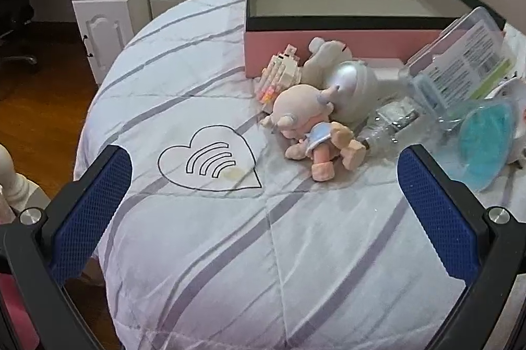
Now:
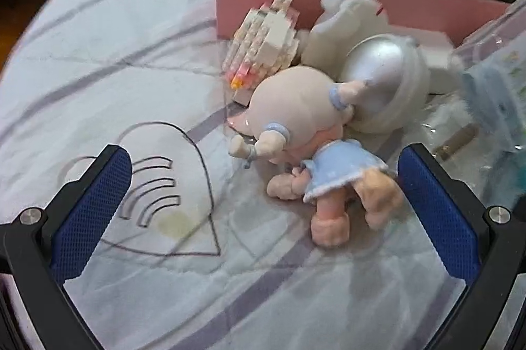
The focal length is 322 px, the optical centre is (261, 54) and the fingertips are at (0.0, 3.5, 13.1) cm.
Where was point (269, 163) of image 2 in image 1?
[285, 138]
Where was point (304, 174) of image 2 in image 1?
[305, 141]
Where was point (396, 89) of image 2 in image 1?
[354, 89]
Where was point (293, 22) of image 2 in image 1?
[297, 62]
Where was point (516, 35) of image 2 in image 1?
[441, 53]
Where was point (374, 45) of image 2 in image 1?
[340, 67]
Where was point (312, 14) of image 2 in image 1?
[306, 56]
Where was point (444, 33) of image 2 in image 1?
[398, 58]
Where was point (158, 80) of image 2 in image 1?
[213, 103]
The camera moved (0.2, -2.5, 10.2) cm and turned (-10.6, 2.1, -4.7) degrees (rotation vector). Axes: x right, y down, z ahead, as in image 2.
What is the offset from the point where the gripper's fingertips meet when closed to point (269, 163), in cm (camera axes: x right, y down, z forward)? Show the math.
Match in image 1: (285, 138)
Lens distortion: small
With the camera's turn undone = (285, 138) rotated by (10.6, -2.1, 4.7) degrees = (268, 78)
Disparity in y = 78 - 163 = -85 px
Pixels from centre = 78 - 54 = 24 px
Depth = (focal length * move down - pixels from centre * move ahead) / disparity = (322 * (-2.5) - 24 * 10.2) / (-85) = (-805 - 244.8) / (-85) = -1049.8 / (-85) = 12.4 cm
Right of the camera ≈ 0.3 cm
Down from the camera ≈ 4.4 cm
Offset = (right, down, depth) - fingertips = (0.3, 4.4, 12.4) - (0.0, 3.5, 13.1) = (0.3, 0.9, -0.7) cm
Between the fingers? yes
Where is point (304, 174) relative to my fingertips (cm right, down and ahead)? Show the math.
Match in image 1: (305, 141)
Lens distortion: small
With the camera's turn undone = (305, 141) rotated by (10.6, -2.1, 4.7) degrees = (287, 82)
Disparity in y = 82 - 174 = -92 px
Pixels from centre = 82 - 54 = 28 px
Depth = (focal length * move down - pixels from centre * move ahead) / disparity = (322 * (-2.5) - 28 * 10.2) / (-92) = (-805 - 285.6) / (-92) = -1090.6 / (-92) = 11.9 cm
Right of the camera ≈ 1.7 cm
Down from the camera ≈ 4.7 cm
Offset = (right, down, depth) - fingertips = (1.7, 4.7, 11.9) - (0.0, 3.5, 13.1) = (1.7, 1.2, -1.2) cm
Between the fingers? yes
